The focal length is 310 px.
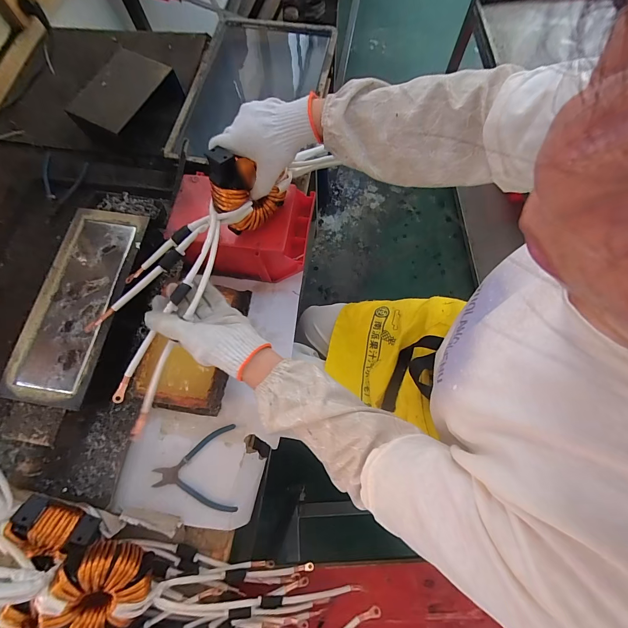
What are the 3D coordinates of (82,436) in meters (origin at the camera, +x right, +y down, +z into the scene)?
(-0.396, 0.209, 0.532)

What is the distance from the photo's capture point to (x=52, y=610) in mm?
378

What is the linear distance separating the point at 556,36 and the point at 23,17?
1730 millimetres

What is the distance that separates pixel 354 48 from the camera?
201.9 centimetres

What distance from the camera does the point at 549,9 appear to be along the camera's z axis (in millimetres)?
1198

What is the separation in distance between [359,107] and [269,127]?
11.0cm

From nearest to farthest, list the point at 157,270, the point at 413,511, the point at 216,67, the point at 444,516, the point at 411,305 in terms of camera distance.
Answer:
1. the point at 444,516
2. the point at 413,511
3. the point at 157,270
4. the point at 411,305
5. the point at 216,67

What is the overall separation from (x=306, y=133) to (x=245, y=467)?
1.674ft

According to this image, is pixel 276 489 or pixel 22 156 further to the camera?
pixel 276 489

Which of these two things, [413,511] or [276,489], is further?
[276,489]

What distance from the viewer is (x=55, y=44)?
0.870 m

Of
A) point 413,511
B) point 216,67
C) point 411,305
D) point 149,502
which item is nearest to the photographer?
point 413,511

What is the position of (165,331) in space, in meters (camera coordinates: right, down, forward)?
(-0.179, 0.021, 0.377)

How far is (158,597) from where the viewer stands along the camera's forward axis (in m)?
0.432

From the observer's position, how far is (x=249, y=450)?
528 millimetres

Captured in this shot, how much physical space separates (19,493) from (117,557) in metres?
0.201

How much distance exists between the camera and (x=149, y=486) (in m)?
0.506

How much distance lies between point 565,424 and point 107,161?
94.2 cm

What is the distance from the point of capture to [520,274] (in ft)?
0.887

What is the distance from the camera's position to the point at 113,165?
73.3 centimetres

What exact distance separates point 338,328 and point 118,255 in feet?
1.386

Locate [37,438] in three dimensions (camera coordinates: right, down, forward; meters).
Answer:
(-0.417, 0.188, 0.469)

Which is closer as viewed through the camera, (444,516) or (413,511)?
(444,516)
